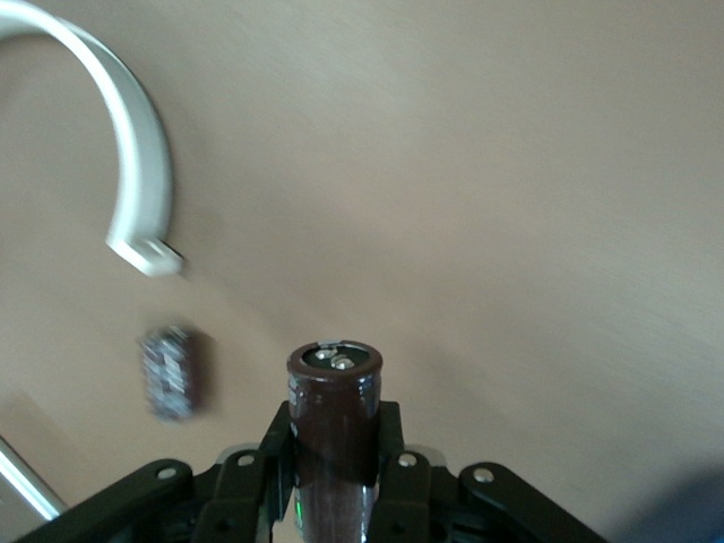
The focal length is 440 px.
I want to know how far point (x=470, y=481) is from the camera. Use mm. Approx. 108 millimetres.
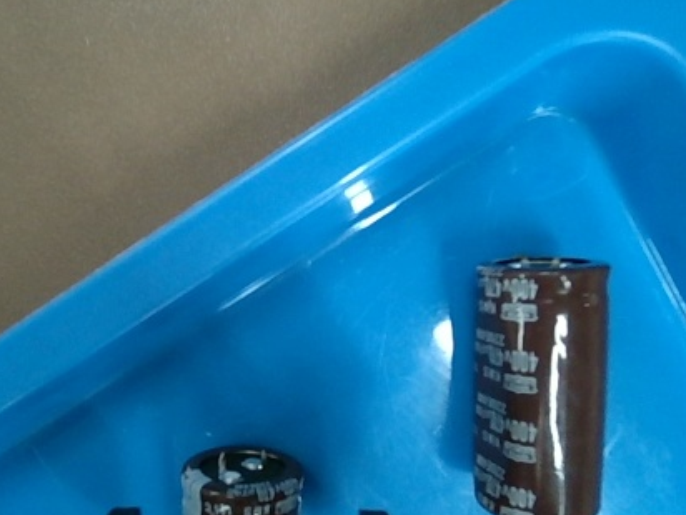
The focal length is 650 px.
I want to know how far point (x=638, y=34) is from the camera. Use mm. Approx. 141 millimetres.
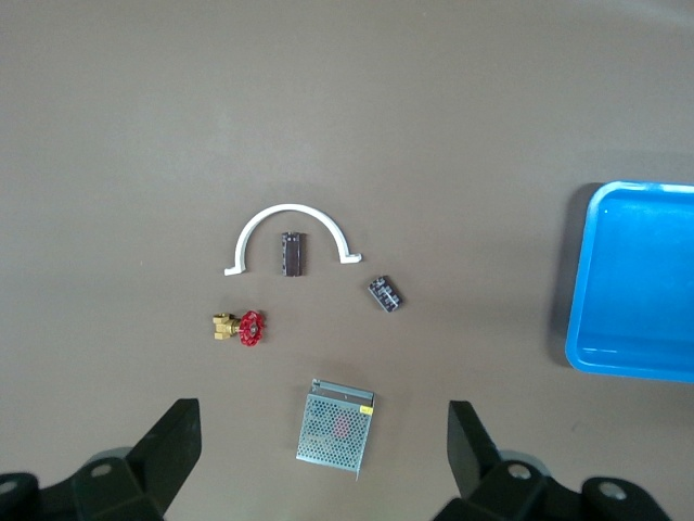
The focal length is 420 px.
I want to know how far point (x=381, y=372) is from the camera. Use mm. Approx. 641 millimetres.
